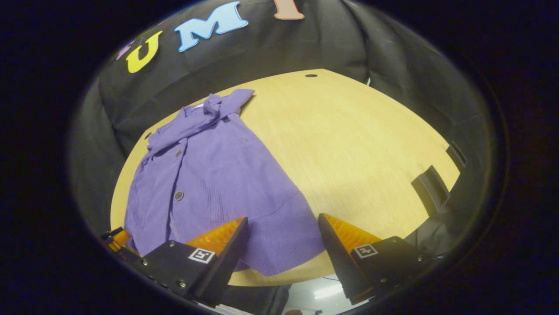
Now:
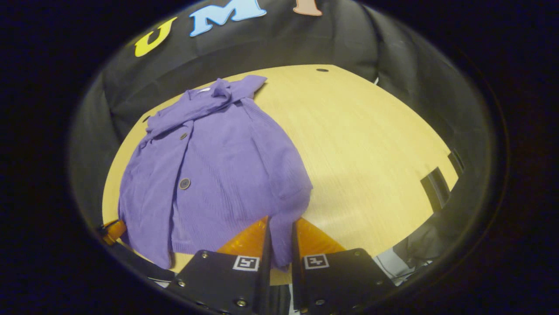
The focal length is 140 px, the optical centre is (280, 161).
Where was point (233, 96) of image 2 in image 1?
[221, 112]
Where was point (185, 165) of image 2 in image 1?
[180, 179]
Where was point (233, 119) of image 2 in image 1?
[220, 135]
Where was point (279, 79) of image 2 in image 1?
[267, 90]
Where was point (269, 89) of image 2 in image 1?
[256, 102]
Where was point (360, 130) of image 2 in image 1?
[341, 134]
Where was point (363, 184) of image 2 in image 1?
[339, 192]
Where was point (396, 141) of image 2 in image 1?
[383, 141]
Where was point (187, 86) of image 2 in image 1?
[183, 102]
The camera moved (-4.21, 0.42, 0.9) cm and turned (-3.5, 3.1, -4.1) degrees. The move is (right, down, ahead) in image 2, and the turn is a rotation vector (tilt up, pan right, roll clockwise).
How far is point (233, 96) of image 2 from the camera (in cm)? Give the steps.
Match in image 1: (221, 112)
Lens distortion: too large to triangulate
Estimated depth ≈ 26.5 cm
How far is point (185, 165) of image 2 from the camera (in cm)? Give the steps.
Match in image 1: (180, 179)
Lens distortion: too large to triangulate
Estimated depth ≈ 18.0 cm
